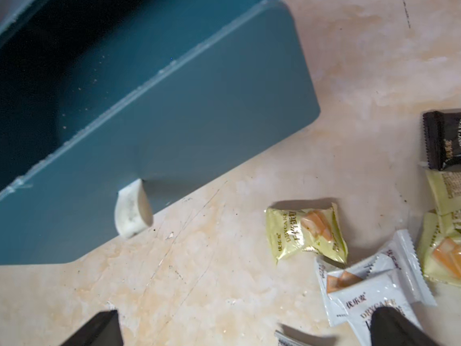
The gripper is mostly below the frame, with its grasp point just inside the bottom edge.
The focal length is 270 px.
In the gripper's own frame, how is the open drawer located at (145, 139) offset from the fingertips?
left 4.0 centimetres / up 5.2 centimetres / forward 4.2 centimetres
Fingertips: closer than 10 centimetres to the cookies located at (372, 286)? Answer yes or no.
no
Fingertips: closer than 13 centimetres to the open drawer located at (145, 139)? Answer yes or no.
yes
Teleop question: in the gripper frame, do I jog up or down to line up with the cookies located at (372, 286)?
down
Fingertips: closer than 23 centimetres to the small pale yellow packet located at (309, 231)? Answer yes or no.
yes
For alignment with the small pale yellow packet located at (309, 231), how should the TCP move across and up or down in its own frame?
right 6.0 centimetres / down 6.2 centimetres
